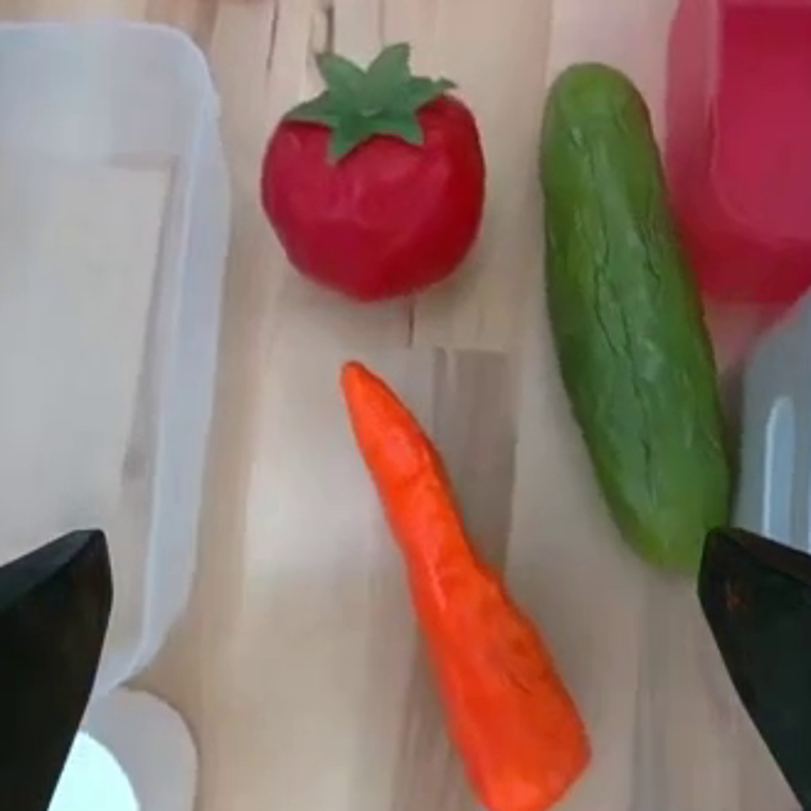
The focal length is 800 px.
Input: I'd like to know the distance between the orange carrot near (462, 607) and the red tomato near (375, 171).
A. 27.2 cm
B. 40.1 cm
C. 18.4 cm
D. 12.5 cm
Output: D. 12.5 cm
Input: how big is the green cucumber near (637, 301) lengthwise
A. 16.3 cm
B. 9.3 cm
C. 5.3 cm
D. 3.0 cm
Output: A. 16.3 cm
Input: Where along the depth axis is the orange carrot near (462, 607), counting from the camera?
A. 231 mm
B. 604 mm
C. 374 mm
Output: A. 231 mm
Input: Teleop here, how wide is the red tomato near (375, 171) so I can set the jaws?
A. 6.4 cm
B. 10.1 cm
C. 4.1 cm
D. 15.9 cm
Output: A. 6.4 cm
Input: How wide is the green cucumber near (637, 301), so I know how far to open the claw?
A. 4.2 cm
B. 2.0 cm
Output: A. 4.2 cm
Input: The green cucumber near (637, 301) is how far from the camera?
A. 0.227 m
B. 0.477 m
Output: A. 0.227 m
